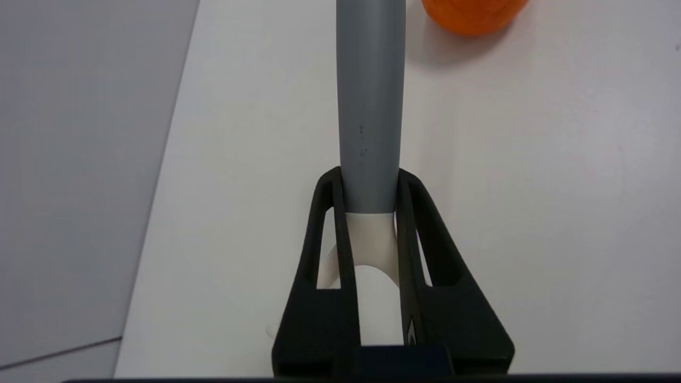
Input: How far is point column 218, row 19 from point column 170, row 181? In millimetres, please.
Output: 164mm.
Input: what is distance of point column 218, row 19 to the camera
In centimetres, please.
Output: 33.2cm.
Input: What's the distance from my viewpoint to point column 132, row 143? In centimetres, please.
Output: 29.2cm.
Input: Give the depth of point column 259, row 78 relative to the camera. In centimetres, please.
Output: 30.3cm.
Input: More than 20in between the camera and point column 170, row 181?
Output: No.
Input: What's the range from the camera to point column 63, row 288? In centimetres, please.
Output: 24.8cm.
